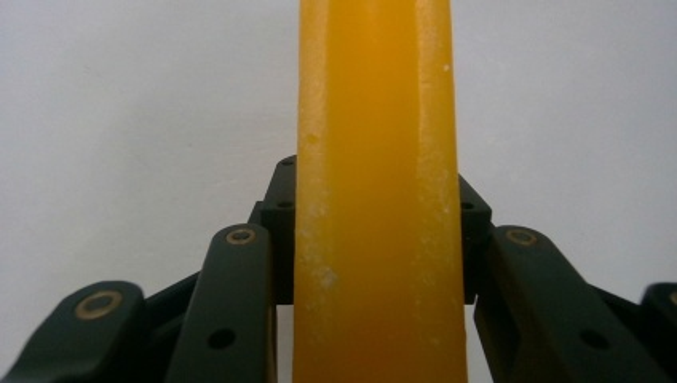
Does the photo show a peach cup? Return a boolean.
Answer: false
At which pixel can you see the orange bar, and how far away, in inches? It may not be in the frame, in which case answer null.
Answer: (377, 198), 3 inches
